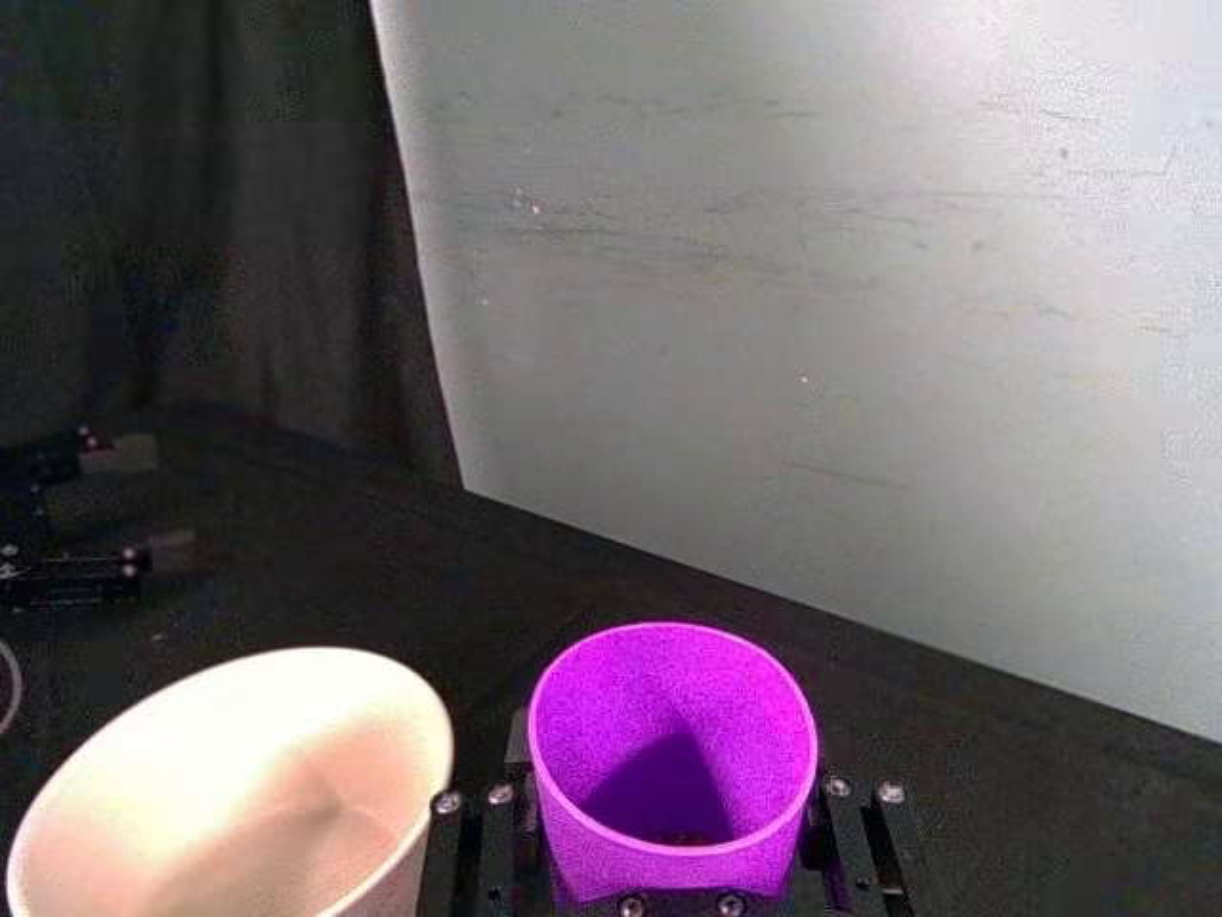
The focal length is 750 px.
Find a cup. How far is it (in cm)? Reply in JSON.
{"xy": [270, 784], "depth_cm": 31.4}
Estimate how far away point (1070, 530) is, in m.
0.65
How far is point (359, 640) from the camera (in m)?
0.45
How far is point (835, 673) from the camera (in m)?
0.41
